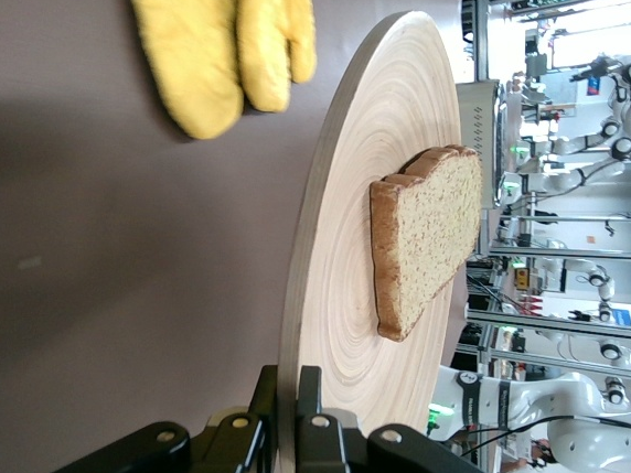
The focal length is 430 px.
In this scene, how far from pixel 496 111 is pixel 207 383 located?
68.2 centimetres

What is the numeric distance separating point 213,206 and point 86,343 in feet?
0.513

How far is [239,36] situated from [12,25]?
17.9 centimetres

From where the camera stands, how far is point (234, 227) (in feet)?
1.359

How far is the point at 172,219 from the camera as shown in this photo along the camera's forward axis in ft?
1.138

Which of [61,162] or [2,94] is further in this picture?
[61,162]

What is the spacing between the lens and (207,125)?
1.166ft

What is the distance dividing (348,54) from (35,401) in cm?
56.7

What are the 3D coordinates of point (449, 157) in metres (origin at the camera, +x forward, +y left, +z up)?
(0.295, -0.092, 0.055)

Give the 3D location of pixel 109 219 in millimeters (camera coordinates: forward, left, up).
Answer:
(297, 143, 11)

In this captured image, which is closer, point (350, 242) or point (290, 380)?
point (290, 380)

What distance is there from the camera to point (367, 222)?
253 mm

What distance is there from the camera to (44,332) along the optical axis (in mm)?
259

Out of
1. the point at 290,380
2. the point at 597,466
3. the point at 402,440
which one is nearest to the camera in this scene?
the point at 402,440

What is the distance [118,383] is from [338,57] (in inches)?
19.41

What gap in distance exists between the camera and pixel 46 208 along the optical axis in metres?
0.259

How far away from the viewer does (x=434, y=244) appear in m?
0.300

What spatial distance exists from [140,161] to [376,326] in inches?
8.23

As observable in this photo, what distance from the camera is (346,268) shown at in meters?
0.234

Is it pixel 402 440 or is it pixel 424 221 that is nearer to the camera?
pixel 402 440

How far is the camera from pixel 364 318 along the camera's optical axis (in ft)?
0.866

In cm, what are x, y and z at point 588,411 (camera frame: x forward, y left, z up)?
(88.6, -57.8, -37.1)

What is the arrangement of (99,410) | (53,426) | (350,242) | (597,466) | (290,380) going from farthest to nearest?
(597,466)
(99,410)
(53,426)
(350,242)
(290,380)
